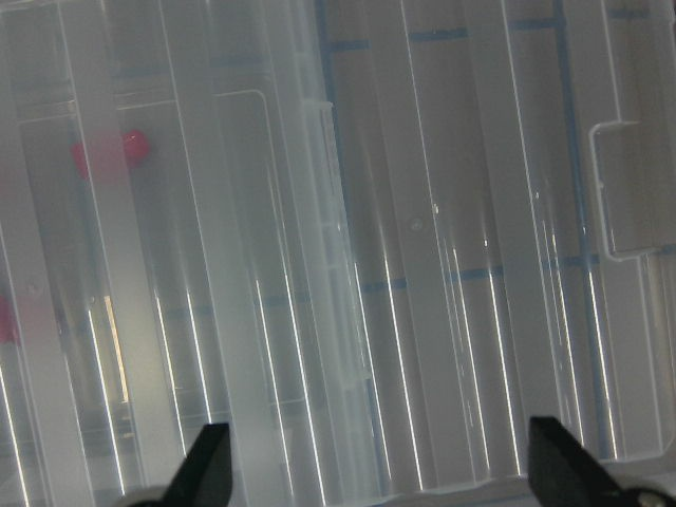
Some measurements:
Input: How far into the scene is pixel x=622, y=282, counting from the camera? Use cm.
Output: 50.3 cm
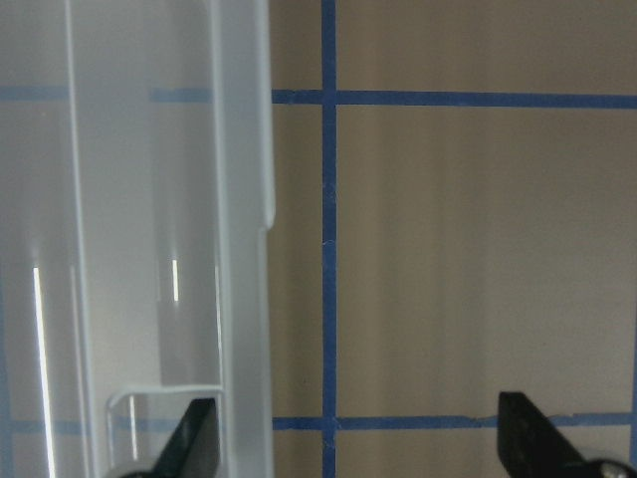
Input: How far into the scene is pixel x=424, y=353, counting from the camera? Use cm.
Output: 34.8 cm
